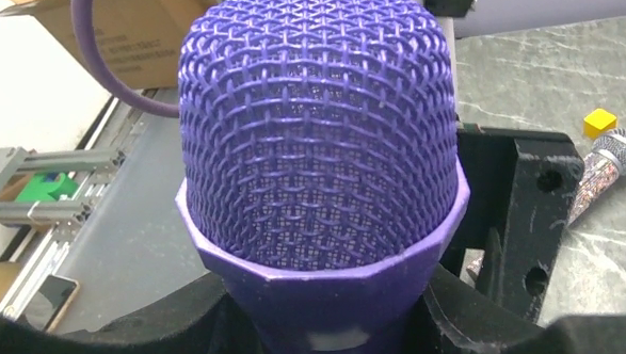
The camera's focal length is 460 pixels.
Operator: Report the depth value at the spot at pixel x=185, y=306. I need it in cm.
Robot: 8.5 centimeters
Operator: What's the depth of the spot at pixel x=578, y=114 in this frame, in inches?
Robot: 21.5 inches
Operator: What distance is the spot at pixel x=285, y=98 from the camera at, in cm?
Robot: 6.1 centimeters
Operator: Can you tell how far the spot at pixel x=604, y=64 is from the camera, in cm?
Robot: 57.7 centimeters
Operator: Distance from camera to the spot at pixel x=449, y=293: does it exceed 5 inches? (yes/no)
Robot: No
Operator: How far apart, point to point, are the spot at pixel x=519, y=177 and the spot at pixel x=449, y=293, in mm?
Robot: 66 millimeters
